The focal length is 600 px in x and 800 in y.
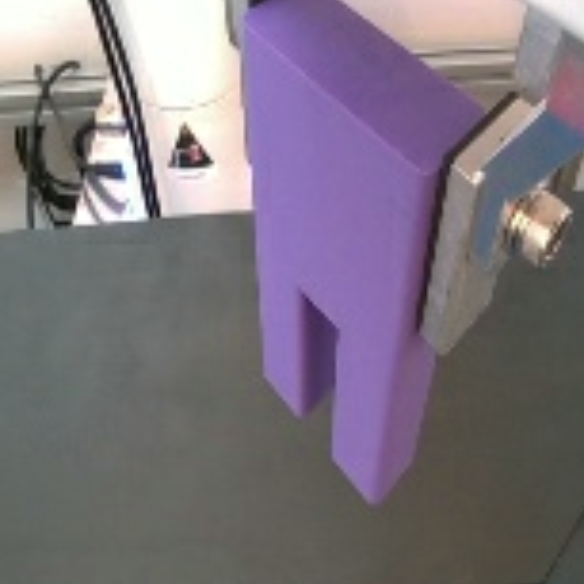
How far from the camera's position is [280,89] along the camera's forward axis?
131 mm

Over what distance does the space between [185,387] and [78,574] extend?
0.13m

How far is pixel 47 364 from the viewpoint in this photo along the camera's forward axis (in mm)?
405

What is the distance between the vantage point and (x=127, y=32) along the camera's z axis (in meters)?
0.45

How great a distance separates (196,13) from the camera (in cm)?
44.8

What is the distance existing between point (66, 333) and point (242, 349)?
0.12m

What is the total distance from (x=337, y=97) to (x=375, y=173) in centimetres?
1.4

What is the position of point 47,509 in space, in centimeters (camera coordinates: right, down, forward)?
(-16.9, 11.4, 41.6)

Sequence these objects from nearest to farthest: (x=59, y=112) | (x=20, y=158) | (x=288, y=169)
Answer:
(x=288, y=169), (x=59, y=112), (x=20, y=158)

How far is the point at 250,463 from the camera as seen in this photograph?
0.41m

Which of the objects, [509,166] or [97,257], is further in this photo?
[97,257]

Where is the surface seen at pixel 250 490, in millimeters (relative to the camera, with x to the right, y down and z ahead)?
(-29, 102, 407)

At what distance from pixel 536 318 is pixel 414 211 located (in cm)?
30.4

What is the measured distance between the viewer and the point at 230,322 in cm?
39.7

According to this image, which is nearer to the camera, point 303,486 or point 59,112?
point 303,486

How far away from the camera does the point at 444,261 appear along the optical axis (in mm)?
116

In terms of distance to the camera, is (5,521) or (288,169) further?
(5,521)

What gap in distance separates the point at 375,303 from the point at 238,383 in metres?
0.27

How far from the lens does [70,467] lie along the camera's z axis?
412 mm

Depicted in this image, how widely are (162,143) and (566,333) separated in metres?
0.33

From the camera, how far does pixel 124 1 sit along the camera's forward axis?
434mm

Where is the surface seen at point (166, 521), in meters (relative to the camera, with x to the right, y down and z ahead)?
(-0.087, 0.119, 0.412)

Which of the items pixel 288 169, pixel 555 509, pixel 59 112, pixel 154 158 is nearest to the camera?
pixel 288 169
